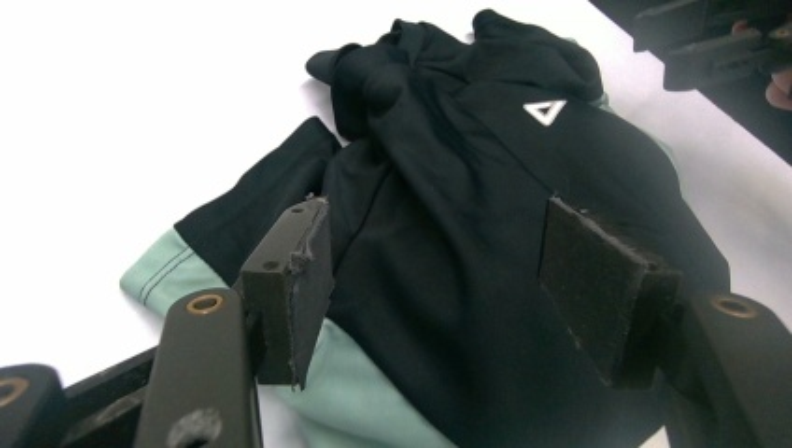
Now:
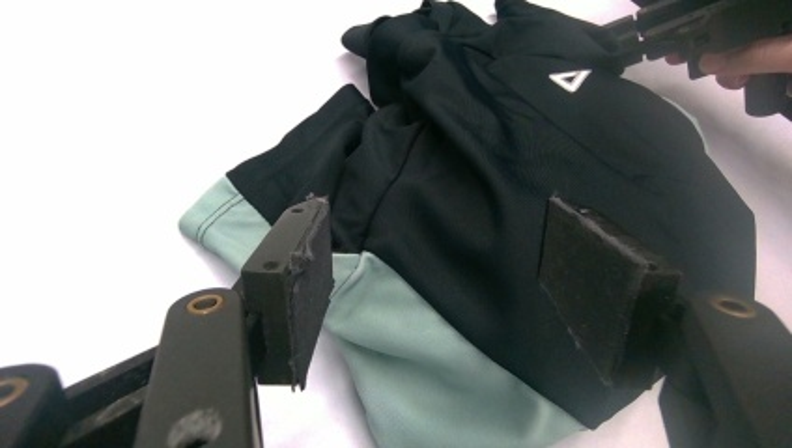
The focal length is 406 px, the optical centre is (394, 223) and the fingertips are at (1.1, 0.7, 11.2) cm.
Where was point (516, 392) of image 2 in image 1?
out of view
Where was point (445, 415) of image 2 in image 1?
out of view
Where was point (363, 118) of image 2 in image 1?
[328, 156]
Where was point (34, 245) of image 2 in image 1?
out of view
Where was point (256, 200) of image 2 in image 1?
[208, 254]
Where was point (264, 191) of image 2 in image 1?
[216, 243]
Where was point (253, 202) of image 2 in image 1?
[204, 257]
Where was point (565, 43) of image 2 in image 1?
[540, 69]
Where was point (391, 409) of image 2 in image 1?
out of view
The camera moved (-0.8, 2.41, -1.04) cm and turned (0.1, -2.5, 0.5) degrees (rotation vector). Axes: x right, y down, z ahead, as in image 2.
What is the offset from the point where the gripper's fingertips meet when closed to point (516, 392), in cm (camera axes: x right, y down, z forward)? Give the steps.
In image 1: out of view, so can't triangulate
Estimated depth ≈ 14.8 cm
Right of the camera = (x - centre x) · depth / focal length = (516 - 394) · 14.8 / 406 = 4.4 cm
Down from the camera = (y - centre y) · depth / focal length = (392 - 223) · 14.8 / 406 = 6.2 cm
From the fingertips = (right, down, depth) - fingertips = (4.4, 6.2, 14.8) - (1.1, 0.7, 11.2) = (3.3, 5.5, 3.6) cm
Is that point where the fingertips would close? no
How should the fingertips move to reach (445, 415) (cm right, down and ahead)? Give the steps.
In image 1: out of view, so can't triangulate
Estimated depth ≈ 14.9 cm
Right of the camera = (x - centre x) · depth / focal length = (445 - 394) · 14.9 / 406 = 1.9 cm
Down from the camera = (y - centre y) · depth / focal length = (415 - 223) · 14.9 / 406 = 7.0 cm
From the fingertips = (right, down, depth) - fingertips = (1.9, 7.0, 14.9) - (1.1, 0.7, 11.2) = (0.8, 6.3, 3.7) cm
Is that point where the fingertips would close? no
